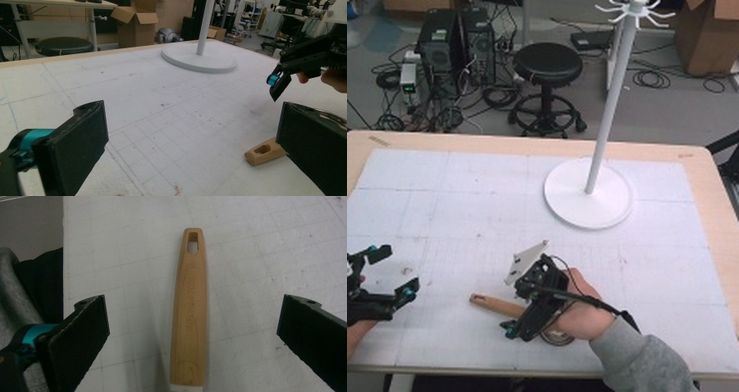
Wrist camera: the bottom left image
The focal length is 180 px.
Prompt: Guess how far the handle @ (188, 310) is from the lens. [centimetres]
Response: approximately 11.6 cm

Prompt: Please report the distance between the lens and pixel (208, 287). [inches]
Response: approximately 5.6 in

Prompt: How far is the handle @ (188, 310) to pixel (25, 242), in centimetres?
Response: approximately 113.8 cm

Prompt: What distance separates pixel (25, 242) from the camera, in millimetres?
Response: approximately 908 mm

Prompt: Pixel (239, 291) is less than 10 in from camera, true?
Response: yes

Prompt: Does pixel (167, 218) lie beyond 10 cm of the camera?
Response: yes

